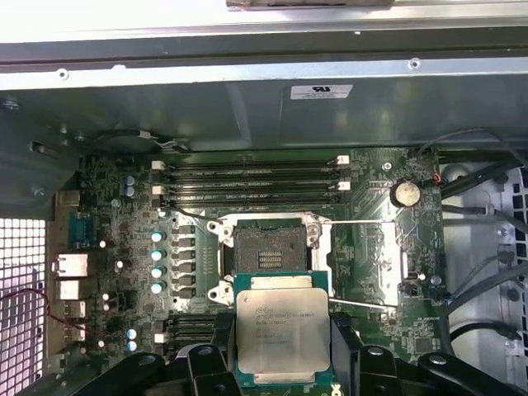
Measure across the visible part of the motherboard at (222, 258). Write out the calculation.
True span ≈ 29.7 cm
Endpoints: (59, 262), (443, 253)
Span in pixels = √((443 − 59)² + (262 − 253)²) = 384 px
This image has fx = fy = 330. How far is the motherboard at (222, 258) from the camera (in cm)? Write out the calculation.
Depth = focal length × true span / span in pixels = 330 × 29.7 / 384 = 25.5 cm
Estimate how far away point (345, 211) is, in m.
0.270
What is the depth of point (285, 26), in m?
0.130
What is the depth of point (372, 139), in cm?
25.6
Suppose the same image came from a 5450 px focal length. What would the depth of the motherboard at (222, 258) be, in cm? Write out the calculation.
Depth = focal length × true span / span in pixels = 5450 × 29.7 / 384 = 421.5 cm
